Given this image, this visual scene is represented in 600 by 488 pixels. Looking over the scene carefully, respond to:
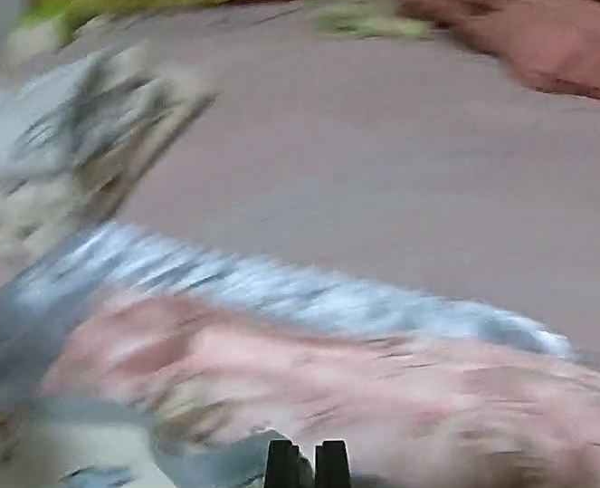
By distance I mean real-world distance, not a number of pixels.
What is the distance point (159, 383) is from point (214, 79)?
0.43 metres

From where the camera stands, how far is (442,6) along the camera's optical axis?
651 mm

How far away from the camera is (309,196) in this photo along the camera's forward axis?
349 millimetres

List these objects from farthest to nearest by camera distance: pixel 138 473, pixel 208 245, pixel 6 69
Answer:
pixel 6 69, pixel 208 245, pixel 138 473

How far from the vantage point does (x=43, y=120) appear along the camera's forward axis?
310mm

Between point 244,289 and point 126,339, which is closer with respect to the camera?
point 126,339

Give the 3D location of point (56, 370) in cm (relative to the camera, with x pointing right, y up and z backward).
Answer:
(-10.6, -5.3, -22.1)

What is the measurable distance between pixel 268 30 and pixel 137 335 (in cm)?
63.5

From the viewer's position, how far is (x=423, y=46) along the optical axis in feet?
2.17

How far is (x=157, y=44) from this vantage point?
0.75 metres

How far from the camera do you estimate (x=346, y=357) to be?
226 millimetres

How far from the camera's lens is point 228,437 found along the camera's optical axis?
0.20 metres

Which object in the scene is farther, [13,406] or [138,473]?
[13,406]

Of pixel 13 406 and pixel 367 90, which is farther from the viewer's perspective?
pixel 367 90

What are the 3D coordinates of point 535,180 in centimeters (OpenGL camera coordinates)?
(16.3, 4.7, -36.4)

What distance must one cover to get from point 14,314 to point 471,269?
0.771 feet

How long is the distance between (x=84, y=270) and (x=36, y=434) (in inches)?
4.07

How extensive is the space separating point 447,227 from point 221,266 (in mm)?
130

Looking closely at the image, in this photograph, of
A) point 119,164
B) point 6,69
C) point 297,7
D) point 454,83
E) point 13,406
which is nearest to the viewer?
point 13,406

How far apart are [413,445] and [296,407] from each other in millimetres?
48

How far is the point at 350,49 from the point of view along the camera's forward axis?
0.65 m

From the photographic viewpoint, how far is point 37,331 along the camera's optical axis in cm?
24.3

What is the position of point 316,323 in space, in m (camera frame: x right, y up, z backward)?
(0.007, -0.034, -0.240)
